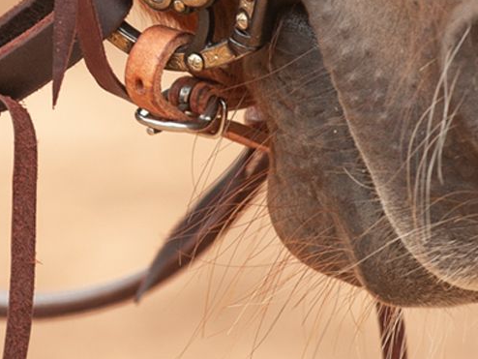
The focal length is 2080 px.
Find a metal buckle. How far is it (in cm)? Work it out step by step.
Location: (191, 126)
Endpoints: (137, 121), (227, 119)
Size in the image = √((227 − 137)² + (121 − 119)²) = 90 px
True size ≈ 3.3 cm
Distance = focal length × true size ÷ size in the image = 2080 × 3.3 ÷ 90 = 76.3 cm
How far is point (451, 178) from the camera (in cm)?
68.0
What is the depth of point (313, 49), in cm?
71.0
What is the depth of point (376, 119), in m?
0.688
